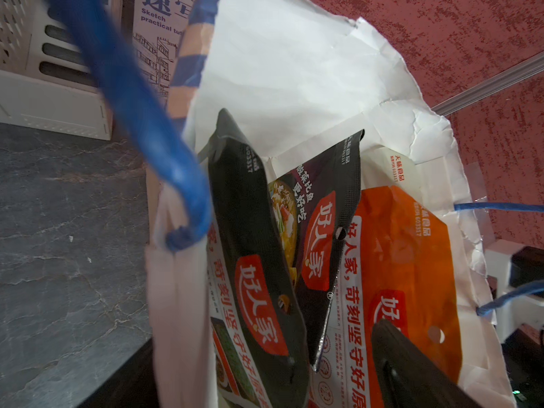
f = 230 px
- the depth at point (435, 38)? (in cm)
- Around 51.8 centimeters.
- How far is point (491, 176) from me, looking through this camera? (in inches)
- About 25.9 inches.
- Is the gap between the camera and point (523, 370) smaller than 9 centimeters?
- Nope.
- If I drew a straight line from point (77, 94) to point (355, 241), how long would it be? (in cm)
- It's about 27.6 centimeters.
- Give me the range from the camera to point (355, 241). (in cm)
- About 18.7 centimeters from the camera.
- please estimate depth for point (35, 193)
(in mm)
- Looks like 247 millimeters.
